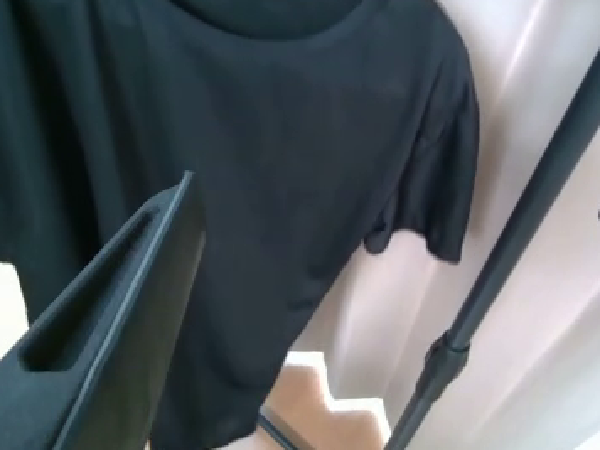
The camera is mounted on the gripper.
Question: Which one is deeper in the image, the surface at x=230, y=329 or the surface at x=95, y=277? Return JSON.
Answer: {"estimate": "surface at x=230, y=329"}

Question: Which one is deeper in the image, the surface at x=133, y=258 or the surface at x=240, y=304? Return JSON.
Answer: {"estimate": "surface at x=240, y=304"}

Question: Which one is deeper in the image, the surface at x=557, y=108 or the surface at x=536, y=307? Return JSON.
Answer: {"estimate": "surface at x=536, y=307"}

